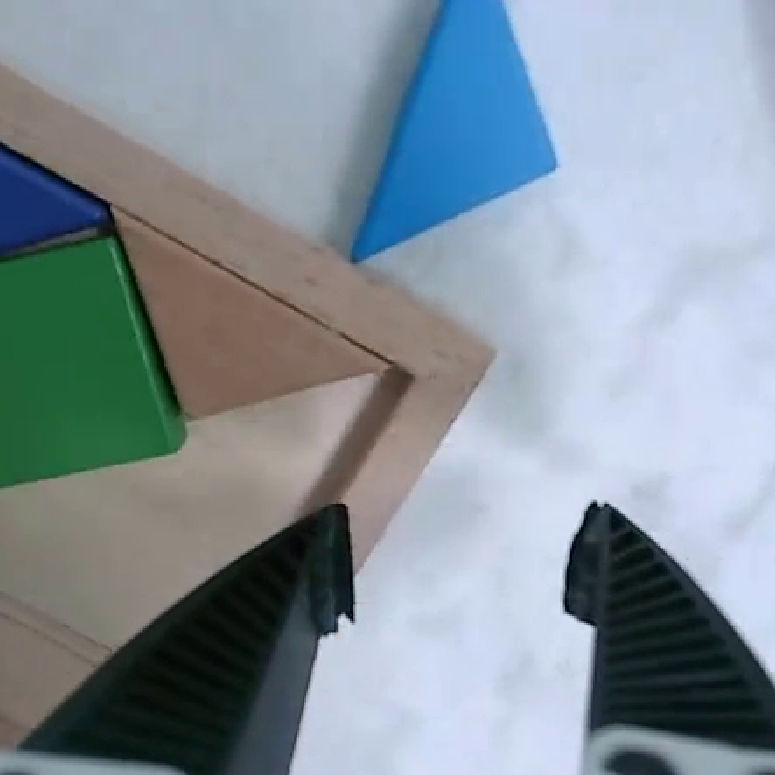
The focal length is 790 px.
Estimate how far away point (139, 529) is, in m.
0.150
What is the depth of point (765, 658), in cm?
15.6
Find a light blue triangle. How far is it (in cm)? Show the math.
Pixel: (459, 123)
Edge pixels: (399, 120), (548, 172)
Size in pixels = sqrt((548 - 399)^2 + (172 - 120)^2) = 158 px
Actual size ≈ 2.4 cm
Depth = focal length * actual size / size in pixels = 790 * 2.4 / 158 = 12.0 cm
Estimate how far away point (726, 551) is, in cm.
15.1
